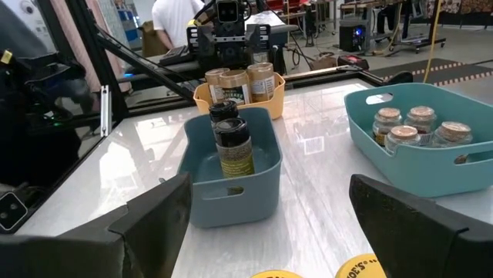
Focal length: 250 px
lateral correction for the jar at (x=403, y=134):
right
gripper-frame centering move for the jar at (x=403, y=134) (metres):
right: 0.19, down: 0.05
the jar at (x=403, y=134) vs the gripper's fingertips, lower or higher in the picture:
higher
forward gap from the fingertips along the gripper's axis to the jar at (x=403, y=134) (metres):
0.21
